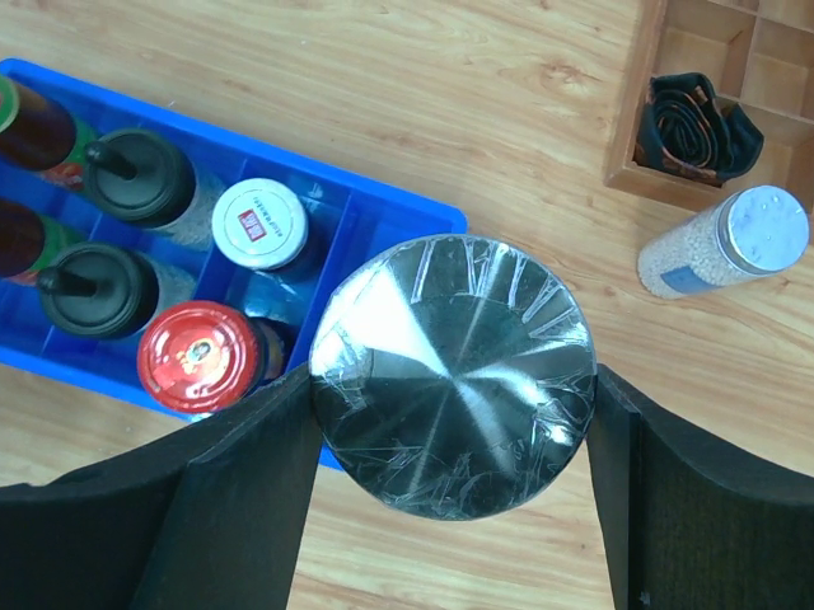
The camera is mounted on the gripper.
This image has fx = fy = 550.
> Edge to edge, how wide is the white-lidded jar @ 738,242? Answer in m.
0.054 m
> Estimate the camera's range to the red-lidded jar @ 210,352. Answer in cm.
31.4 cm
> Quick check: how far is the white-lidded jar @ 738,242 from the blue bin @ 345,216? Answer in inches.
10.8 in
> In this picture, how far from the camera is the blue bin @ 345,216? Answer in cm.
41.3 cm
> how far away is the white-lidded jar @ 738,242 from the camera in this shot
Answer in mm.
345 mm
